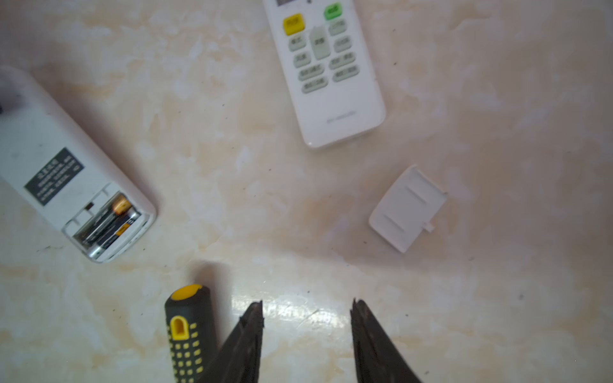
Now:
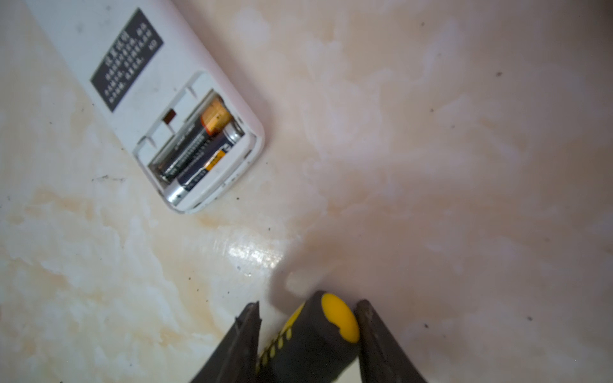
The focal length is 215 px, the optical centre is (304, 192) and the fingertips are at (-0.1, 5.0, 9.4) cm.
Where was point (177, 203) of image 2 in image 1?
[97, 257]
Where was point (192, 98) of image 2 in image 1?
[105, 196]
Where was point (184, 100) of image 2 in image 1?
[99, 197]
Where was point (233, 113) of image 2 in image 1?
[132, 203]
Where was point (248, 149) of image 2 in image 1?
[144, 221]
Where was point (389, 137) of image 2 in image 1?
[225, 204]
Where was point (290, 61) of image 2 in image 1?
[168, 167]
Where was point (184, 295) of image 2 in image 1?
[110, 323]
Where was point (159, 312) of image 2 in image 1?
[91, 342]
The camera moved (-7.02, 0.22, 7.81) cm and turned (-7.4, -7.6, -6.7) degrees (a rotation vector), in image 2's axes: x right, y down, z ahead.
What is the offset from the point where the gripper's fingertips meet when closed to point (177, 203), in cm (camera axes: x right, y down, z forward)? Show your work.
In image 1: (97, 257)
Lens distortion: small
With the camera's turn undone = (97, 257) rotated by (7.4, 7.6, 6.7) degrees = (146, 203)
Shift in x = 146 - 177 = -31 px
Pixels from centre = 146 - 304 = -158 px
Depth = (focal length * move right - pixels from centre * move ahead) / shift = (215 * (-7.02) - (-158) * 7.81) / (-31) = (-1509.3 - (-1233.98)) / (-31) = -275.32 / (-31) = 8.9 cm
Right of the camera = (x - centre x) * depth / focal length = (177 - 304) * 8.9 / 215 = -5.3 cm
Down from the camera = (y - centre y) * depth / focal length = (203 - 192) * 8.9 / 215 = 0.5 cm
From the fingertips = (right, down, depth) - fingertips = (-5.3, 0.5, 8.9) - (-0.1, 5.0, 9.4) = (-5.2, -4.5, -0.5) cm
If I closed now, would that point be between the fingertips? no
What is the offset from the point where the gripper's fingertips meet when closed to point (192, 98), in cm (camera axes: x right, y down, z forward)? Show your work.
In image 1: (105, 196)
Lens distortion: small, but non-square pixels can throw off triangulation
Depth ~ 8.5 cm
Right of the camera ~ -4.5 cm
Down from the camera ~ -3.5 cm
From the fingertips = (right, down, depth) - fingertips = (-4.5, -3.5, 8.5) - (-0.1, 5.0, 9.4) = (-4.4, -8.5, -0.9) cm
If I closed now, would that point be between the fingertips? no
